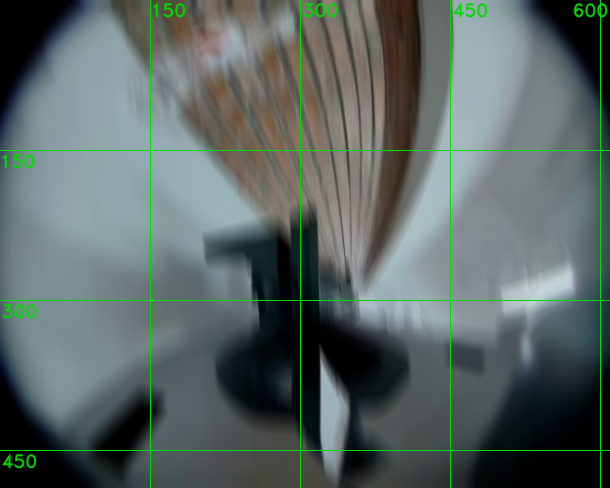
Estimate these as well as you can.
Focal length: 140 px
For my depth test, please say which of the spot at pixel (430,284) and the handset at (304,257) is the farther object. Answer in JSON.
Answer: {"value": "spot at pixel (430,284)"}
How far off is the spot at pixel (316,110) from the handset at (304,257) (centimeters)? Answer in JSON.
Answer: {"value_cm": 40.6}
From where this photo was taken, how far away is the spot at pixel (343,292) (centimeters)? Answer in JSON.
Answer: {"value_cm": 127.3}
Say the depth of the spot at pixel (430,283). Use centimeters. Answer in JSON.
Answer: {"value_cm": 230.1}
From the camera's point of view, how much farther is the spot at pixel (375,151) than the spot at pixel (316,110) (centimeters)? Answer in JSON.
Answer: {"value_cm": 17.6}
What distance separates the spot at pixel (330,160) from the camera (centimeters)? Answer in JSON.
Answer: {"value_cm": 43.8}
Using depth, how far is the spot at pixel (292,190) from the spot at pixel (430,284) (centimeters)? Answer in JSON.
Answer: {"value_cm": 327.1}
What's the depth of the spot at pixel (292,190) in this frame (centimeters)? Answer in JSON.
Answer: {"value_cm": 48.0}
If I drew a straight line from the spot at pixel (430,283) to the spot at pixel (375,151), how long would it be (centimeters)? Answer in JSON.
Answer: {"value_cm": 309.6}
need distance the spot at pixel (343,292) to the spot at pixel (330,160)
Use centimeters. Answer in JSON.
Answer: {"value_cm": 113.9}
